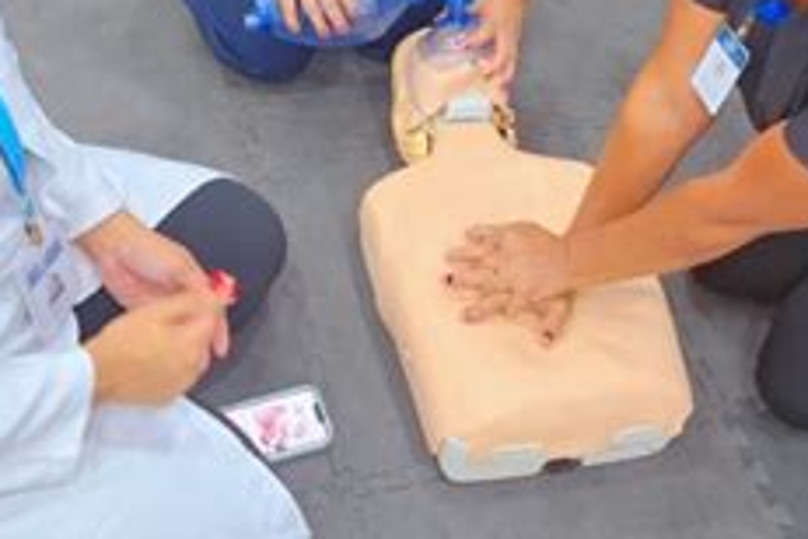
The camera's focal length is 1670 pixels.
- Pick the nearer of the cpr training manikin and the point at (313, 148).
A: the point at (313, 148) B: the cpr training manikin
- B: the cpr training manikin
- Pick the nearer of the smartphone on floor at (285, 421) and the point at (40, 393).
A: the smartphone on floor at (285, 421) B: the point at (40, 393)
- B: the point at (40, 393)
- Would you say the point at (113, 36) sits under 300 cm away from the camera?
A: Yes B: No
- A: Yes
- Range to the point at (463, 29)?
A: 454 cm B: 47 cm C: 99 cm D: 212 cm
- D: 212 cm
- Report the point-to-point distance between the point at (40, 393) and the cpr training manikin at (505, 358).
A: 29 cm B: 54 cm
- B: 54 cm
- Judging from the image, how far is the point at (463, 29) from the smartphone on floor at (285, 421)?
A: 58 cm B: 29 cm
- A: 58 cm
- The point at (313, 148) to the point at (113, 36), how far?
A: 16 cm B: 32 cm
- B: 32 cm
